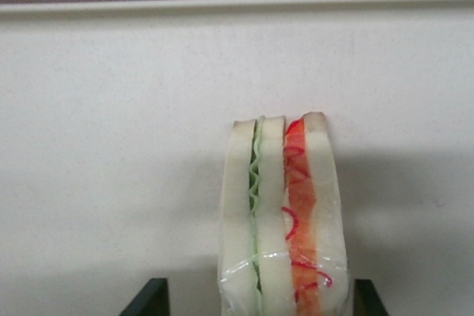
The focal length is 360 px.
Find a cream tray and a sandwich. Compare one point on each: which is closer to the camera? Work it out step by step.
Cream tray: at (101, 130), depth ≈ 18.3 cm
Sandwich: at (283, 251), depth ≈ 13.6 cm
Compare the depths: 13.6 < 18.3
Answer: sandwich
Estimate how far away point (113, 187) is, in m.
0.188
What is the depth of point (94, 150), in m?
0.184
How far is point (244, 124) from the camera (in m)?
0.186
